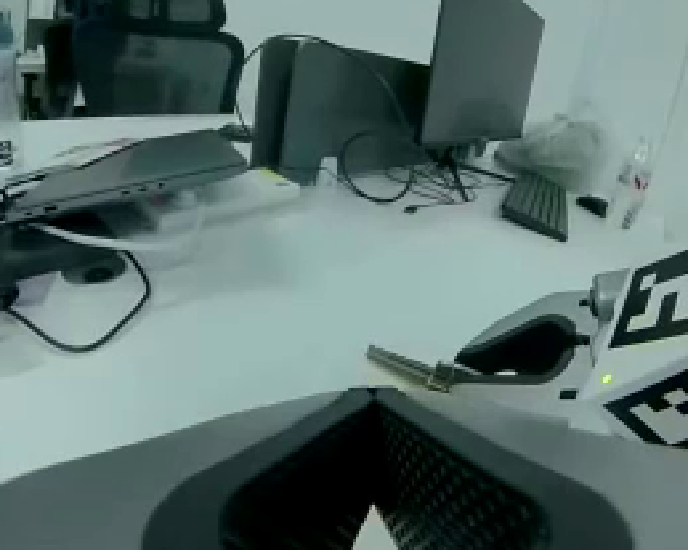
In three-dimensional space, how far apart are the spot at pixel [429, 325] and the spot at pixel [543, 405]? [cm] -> 21.1
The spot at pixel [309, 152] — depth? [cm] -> 65.8
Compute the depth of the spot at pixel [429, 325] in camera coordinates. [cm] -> 42.2
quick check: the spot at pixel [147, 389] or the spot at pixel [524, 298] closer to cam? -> spot at pixel [147, 389]
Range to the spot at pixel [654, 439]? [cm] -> 15.5
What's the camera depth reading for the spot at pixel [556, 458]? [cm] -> 7.8
